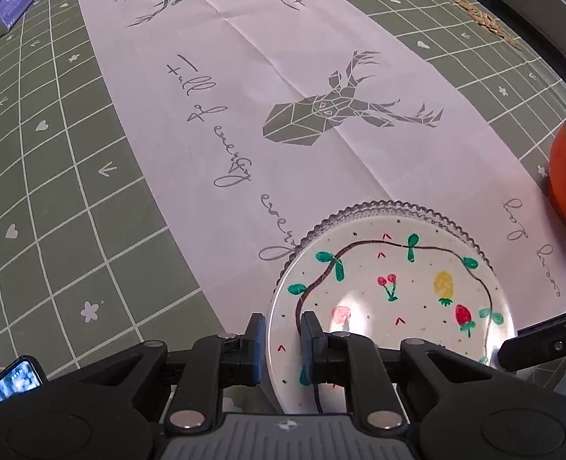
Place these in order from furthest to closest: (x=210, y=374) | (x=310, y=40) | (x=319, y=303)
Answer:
(x=310, y=40) → (x=319, y=303) → (x=210, y=374)

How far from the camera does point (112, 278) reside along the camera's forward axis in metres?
0.20

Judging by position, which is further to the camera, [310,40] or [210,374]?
[310,40]

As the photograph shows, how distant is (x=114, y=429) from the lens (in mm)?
51

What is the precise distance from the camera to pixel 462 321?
0.17 metres

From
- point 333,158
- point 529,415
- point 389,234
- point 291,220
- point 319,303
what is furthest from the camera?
point 333,158

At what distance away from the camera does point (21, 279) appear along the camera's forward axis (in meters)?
0.20

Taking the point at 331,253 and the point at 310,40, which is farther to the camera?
the point at 310,40

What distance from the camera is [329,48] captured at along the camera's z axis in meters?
0.30

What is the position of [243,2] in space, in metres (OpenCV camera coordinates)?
(-0.048, -0.274, 0.336)

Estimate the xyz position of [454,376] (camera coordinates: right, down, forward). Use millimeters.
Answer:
(45, 38, 74)

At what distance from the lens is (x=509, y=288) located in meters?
0.21

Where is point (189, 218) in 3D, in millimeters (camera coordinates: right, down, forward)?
(-63, -8, 222)

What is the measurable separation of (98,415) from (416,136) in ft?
0.93

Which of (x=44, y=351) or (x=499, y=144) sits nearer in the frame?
(x=44, y=351)

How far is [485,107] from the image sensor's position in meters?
0.29

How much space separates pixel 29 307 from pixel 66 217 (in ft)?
0.24

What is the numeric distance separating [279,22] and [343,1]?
106 mm

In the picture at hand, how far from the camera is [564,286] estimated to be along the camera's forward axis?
21.6 cm

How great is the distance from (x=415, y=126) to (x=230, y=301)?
8.23 inches

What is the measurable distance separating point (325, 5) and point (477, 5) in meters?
0.31

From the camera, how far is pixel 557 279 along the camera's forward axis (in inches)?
8.58
